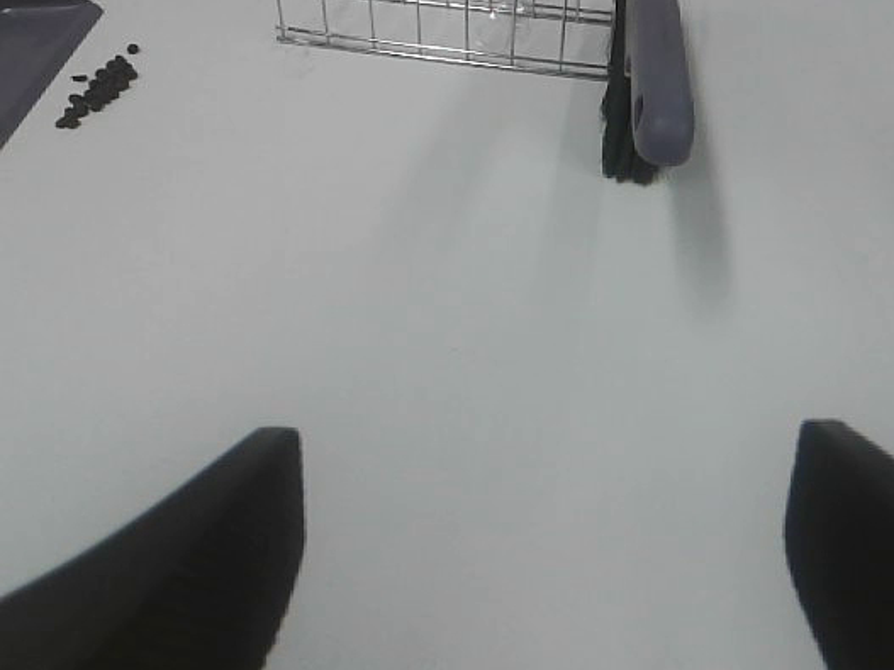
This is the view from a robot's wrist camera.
Q1. Need depth of the brush handle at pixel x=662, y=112 from the camera.
[A] 395 millimeters
[B] 232 millimeters
A1. A

Q2. Right or left: which way to slide the gripper toward the brush handle?
[A] left
[B] right
A2. B

